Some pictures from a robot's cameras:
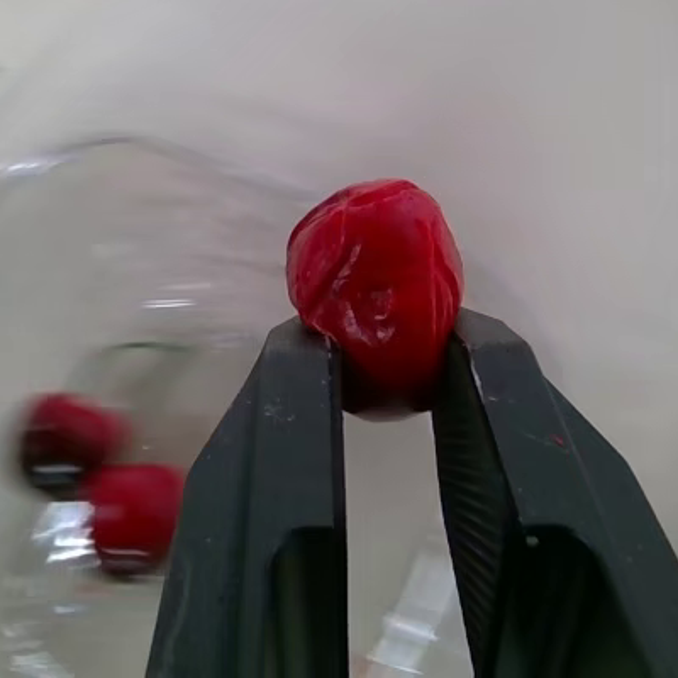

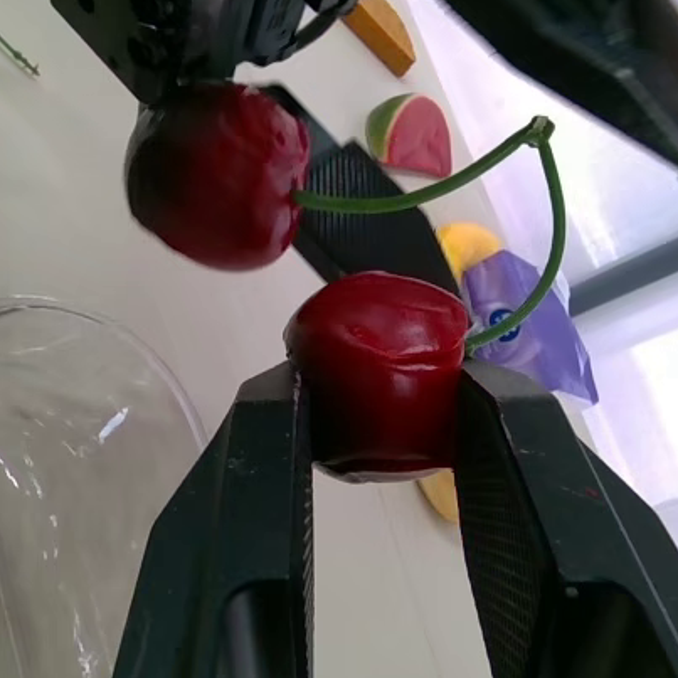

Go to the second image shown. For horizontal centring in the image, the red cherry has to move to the right.
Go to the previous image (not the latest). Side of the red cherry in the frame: left.
